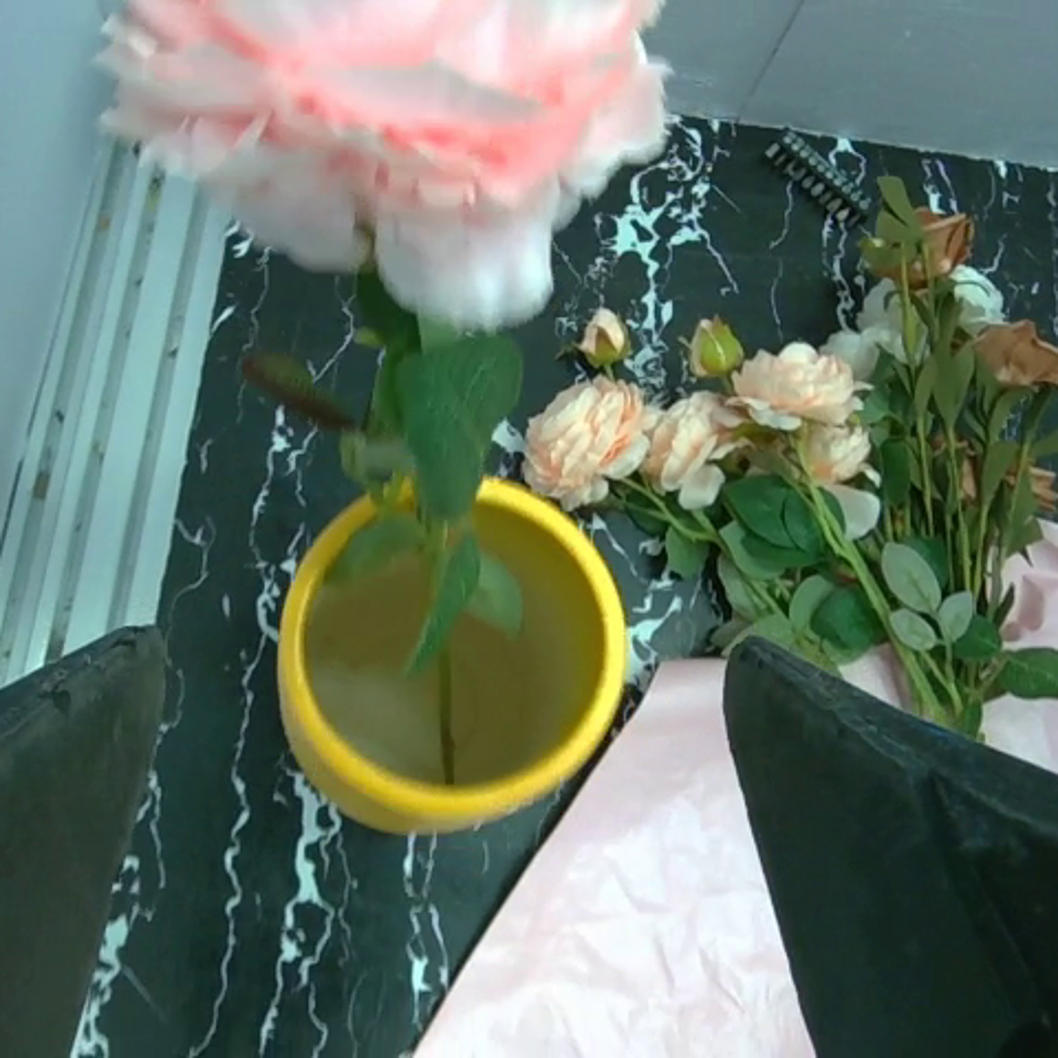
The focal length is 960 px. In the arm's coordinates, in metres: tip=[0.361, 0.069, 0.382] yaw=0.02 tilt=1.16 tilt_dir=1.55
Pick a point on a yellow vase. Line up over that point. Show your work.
Yellow vase: pixel (419, 805)
Going straight down, the gripper lands at: (410, 716)
Error right in the picture ≈ 0.002 m
Error up in the picture ≈ -0.023 m
Picture right, in the arm's axes = (cos(yaw), sin(yaw)) = (cos(0.02), sin(0.02)) = (1.000, 0.020)
Picture up, in the arm's axes = (-sin(yaw), cos(yaw)) = (-0.020, 1.000)
Move = error right * picture right + error up * picture up = 0.002 * (1.000, 0.020) + (-0.023) * (-0.020, 1.000) = (0.002, -0.023) m
Target = tip + move = (0.361, 0.069) + (0.002, -0.023) = (0.363, 0.046) m
Distance to move = sqrt(0.002^2 + (-0.023)^2) = 0.023 m
Lined up already (within 0.02 m)? 0.023 >= 0.02, so no
